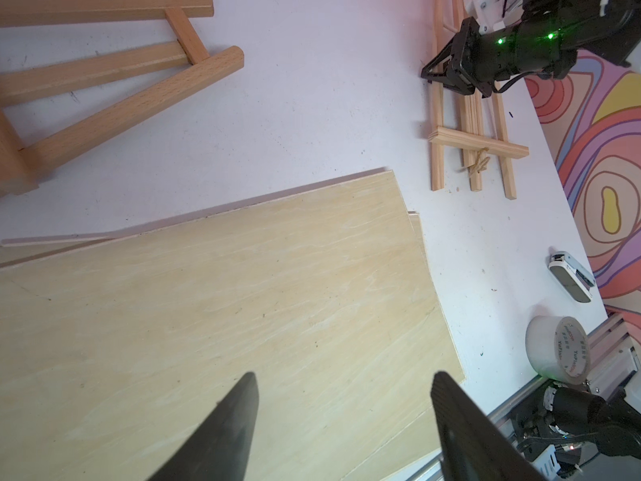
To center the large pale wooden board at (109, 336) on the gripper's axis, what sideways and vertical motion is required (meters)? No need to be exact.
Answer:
left 0.21 meters, down 0.09 meters
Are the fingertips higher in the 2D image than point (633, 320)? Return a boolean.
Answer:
false
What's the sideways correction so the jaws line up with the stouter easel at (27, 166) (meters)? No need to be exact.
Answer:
left 0.26 meters
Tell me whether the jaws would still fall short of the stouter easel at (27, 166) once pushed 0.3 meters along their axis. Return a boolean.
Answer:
false
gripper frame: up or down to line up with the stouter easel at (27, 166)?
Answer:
up
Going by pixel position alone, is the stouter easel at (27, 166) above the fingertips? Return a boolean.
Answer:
true
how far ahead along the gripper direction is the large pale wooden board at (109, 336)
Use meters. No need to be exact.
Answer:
0.11 meters
